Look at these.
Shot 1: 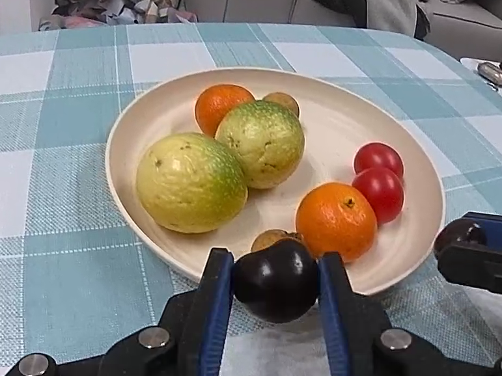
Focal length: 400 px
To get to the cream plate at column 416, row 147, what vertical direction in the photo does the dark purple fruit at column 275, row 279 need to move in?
up
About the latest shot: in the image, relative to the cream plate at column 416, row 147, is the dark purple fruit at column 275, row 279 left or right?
left
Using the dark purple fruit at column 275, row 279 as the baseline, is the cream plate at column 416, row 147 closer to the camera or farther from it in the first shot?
farther
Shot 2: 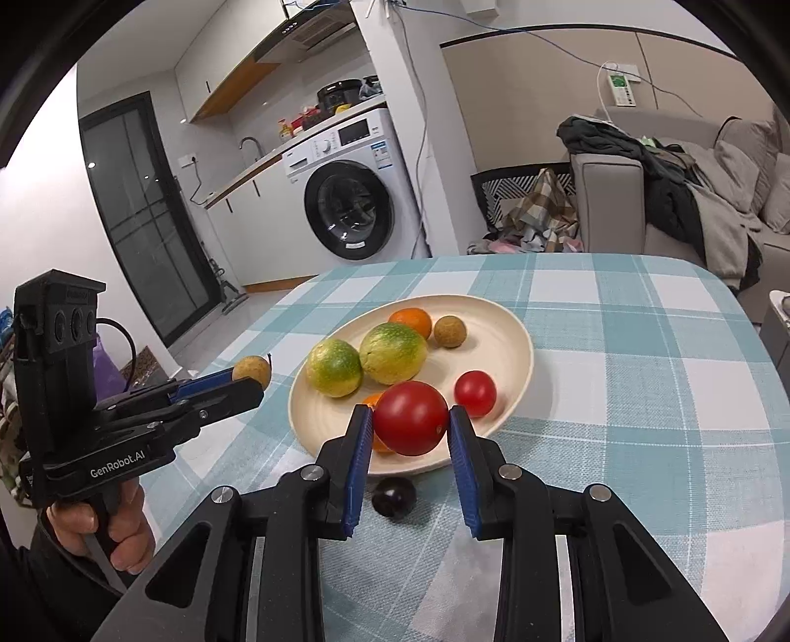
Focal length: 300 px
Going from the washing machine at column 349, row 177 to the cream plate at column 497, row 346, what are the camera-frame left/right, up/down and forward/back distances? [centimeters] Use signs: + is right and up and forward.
31.9, -68.1, -85.0
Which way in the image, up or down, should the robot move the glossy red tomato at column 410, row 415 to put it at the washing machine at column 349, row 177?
up
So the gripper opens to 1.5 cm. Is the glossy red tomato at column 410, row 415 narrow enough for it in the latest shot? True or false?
False.
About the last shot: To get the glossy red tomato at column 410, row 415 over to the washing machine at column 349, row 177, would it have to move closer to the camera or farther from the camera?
farther
